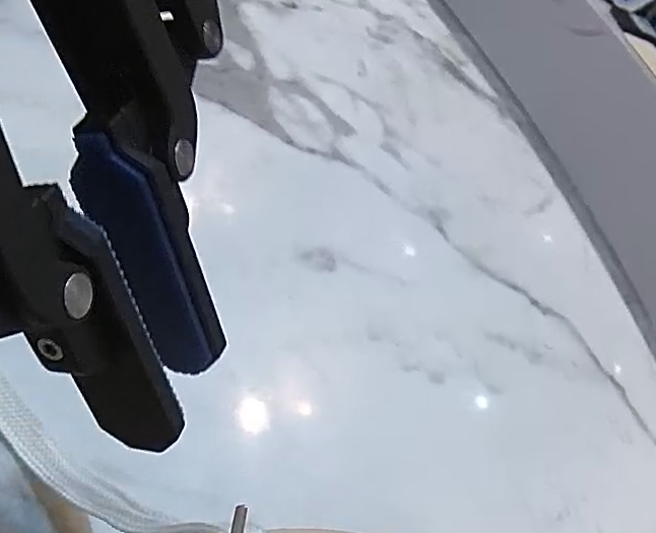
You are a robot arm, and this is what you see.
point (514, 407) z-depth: 0.40 m
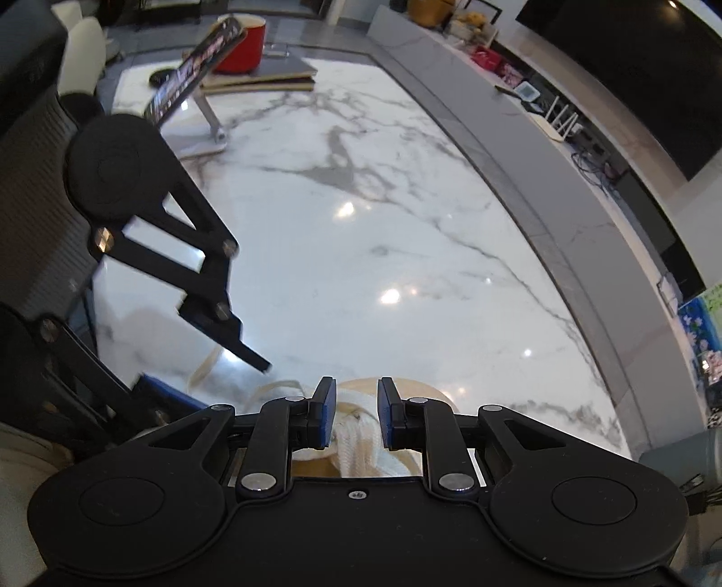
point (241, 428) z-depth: 0.08 m
